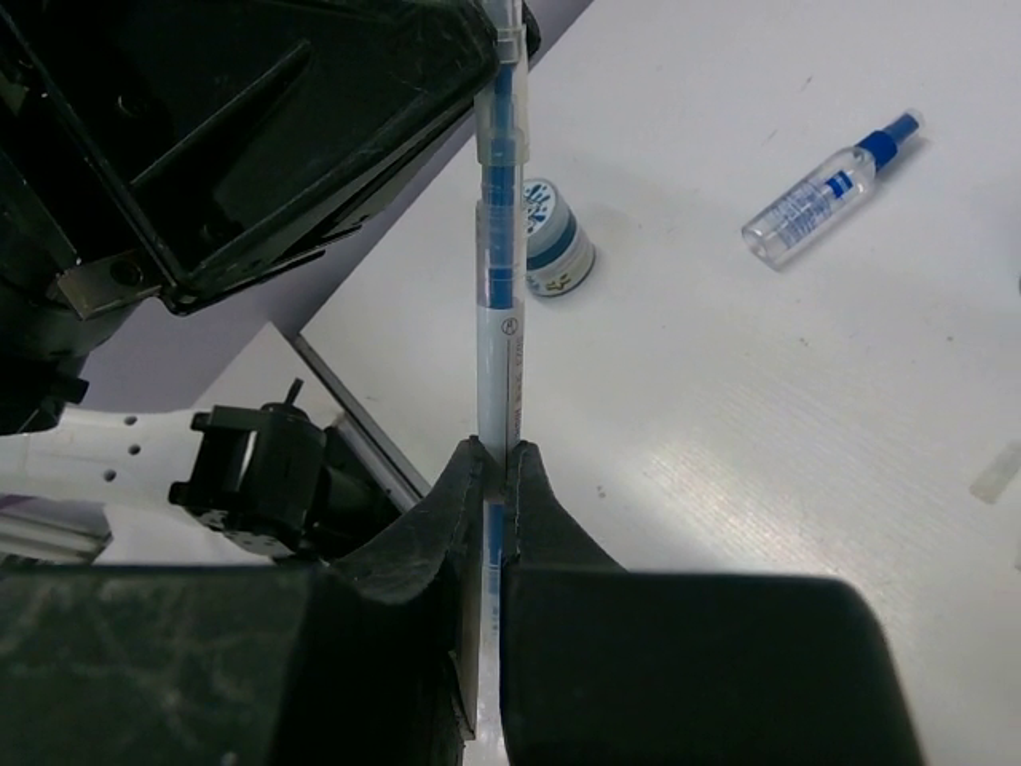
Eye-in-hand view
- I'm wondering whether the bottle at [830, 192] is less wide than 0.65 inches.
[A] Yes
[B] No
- B
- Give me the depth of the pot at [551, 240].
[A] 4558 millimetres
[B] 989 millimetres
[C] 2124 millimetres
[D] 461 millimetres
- D
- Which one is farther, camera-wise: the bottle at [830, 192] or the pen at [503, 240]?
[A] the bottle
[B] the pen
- A
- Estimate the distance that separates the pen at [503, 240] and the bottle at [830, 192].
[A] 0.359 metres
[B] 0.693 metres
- A
